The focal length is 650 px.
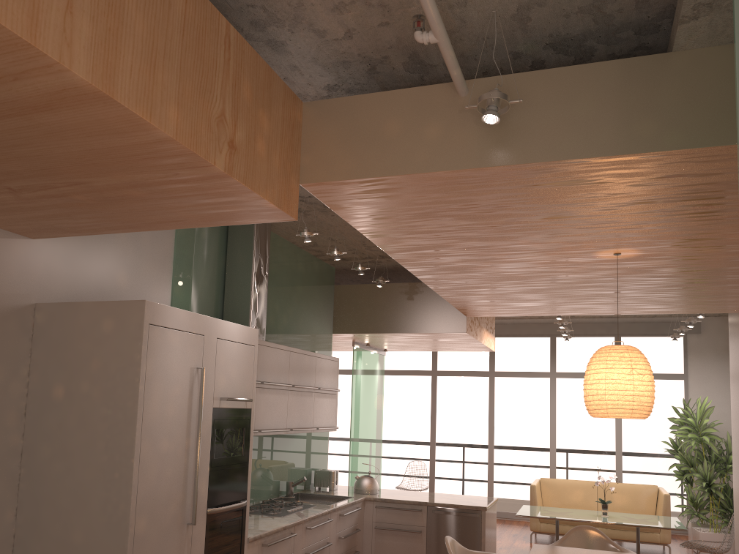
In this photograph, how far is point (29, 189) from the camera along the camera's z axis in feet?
8.90

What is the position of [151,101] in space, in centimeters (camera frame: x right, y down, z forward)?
(-67, -54, 206)

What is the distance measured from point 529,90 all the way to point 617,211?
896mm

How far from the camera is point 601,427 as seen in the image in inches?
408

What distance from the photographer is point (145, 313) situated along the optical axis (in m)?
3.27

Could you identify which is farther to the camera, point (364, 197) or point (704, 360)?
point (704, 360)

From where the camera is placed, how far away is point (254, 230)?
525 cm

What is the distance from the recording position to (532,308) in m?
6.30

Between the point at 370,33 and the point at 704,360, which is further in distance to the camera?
the point at 704,360

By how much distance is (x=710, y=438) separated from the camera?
8.49 metres

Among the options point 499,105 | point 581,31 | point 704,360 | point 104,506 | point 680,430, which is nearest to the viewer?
point 499,105

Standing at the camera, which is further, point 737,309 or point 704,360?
point 704,360

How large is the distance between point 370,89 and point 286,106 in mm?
634

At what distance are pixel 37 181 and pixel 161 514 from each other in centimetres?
177

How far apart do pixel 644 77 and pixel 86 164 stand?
7.09 ft

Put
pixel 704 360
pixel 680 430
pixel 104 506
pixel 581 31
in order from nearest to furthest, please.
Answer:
pixel 581 31
pixel 104 506
pixel 680 430
pixel 704 360

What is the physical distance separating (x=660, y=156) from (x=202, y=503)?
2.95 metres

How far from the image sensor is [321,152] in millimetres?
3052

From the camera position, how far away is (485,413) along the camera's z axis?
1101cm

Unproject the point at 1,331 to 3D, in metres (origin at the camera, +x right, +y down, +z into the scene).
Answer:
(-1.89, 0.28, 3.29)

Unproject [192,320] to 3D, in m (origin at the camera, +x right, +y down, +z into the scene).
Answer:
(-1.00, 0.25, 3.65)

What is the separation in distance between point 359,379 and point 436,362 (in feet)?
11.0

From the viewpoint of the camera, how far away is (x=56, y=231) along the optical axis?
11.0ft
